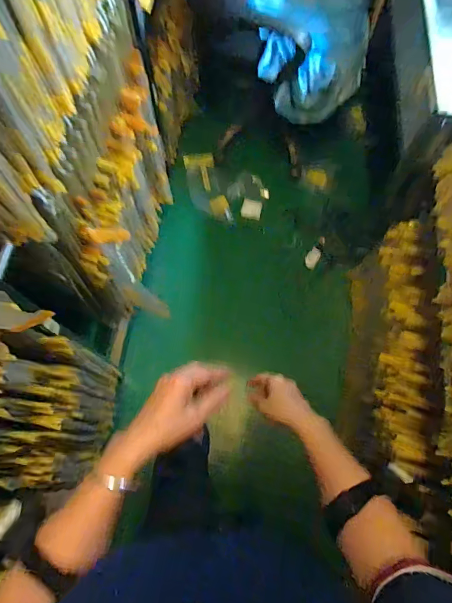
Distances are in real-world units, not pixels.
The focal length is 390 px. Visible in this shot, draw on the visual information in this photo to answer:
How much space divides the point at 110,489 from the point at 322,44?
51.30 inches

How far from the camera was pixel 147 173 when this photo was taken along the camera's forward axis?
1148mm

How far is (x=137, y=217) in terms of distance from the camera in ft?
3.71

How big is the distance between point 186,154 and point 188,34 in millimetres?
416

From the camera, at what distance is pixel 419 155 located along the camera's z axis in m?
0.93

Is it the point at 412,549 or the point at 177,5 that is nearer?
the point at 412,549

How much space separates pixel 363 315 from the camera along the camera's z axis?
1.32 meters

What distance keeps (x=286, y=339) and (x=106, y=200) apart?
0.85 metres

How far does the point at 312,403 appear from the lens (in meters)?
1.36

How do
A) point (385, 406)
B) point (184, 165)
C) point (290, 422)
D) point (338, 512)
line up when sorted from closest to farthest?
1. point (338, 512)
2. point (290, 422)
3. point (385, 406)
4. point (184, 165)

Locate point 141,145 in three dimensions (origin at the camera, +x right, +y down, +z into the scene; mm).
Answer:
(-236, -436, 1095)

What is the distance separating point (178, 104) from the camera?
1.51m

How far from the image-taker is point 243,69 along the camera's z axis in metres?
1.53

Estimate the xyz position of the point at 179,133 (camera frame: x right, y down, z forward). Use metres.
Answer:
(-0.190, -0.685, 1.594)

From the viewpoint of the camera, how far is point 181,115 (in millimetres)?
1555

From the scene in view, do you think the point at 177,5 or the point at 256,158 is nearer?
the point at 177,5

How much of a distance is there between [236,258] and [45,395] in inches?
38.83

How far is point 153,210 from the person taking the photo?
1.24 meters

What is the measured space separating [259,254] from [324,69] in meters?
0.67

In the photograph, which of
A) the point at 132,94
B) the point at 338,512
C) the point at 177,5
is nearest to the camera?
the point at 338,512

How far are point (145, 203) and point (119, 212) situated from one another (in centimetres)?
21.1

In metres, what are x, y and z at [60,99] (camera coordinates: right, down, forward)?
(-0.268, -0.327, 0.633)

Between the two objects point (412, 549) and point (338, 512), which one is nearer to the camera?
point (412, 549)
